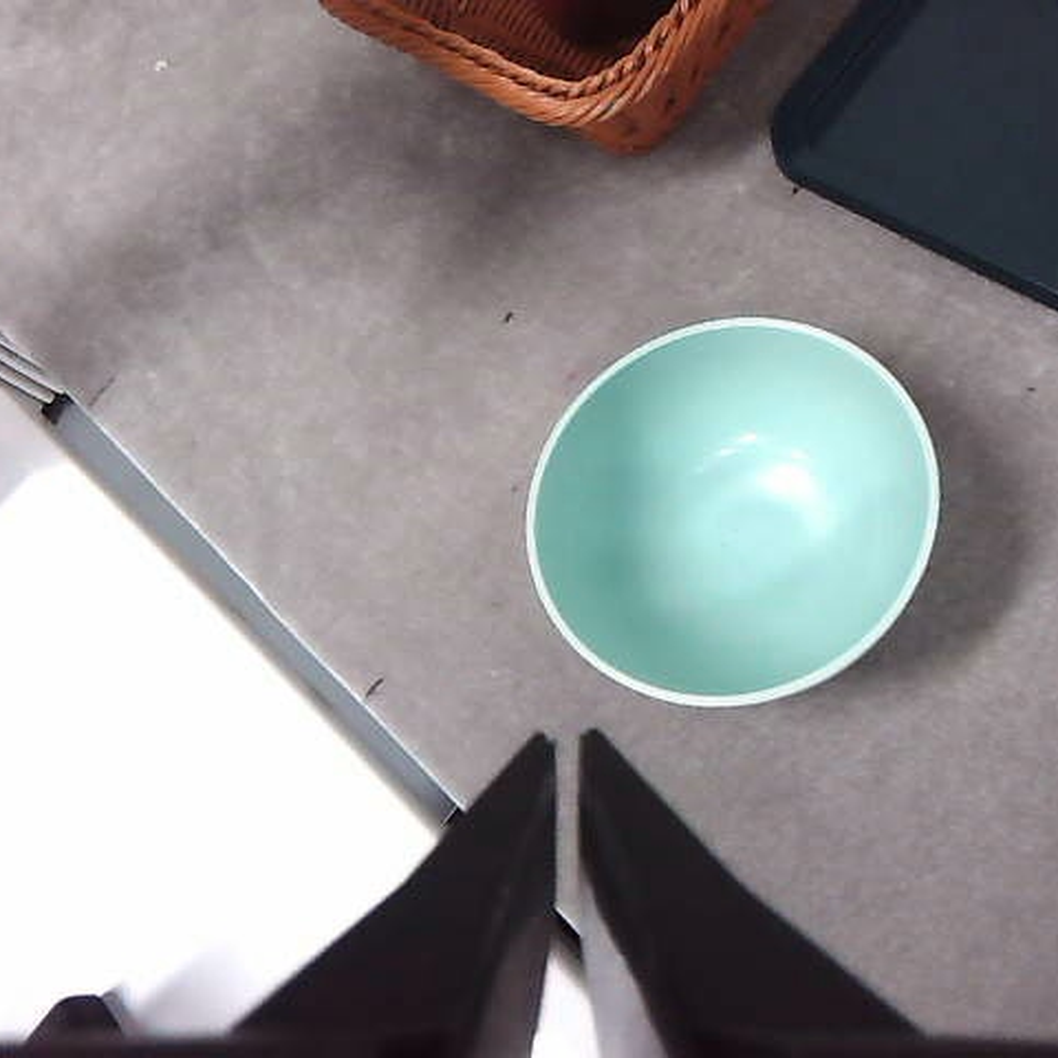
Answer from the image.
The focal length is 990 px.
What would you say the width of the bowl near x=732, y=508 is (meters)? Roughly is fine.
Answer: roughly 0.12m
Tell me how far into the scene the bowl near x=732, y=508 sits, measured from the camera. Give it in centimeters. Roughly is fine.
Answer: roughly 34cm
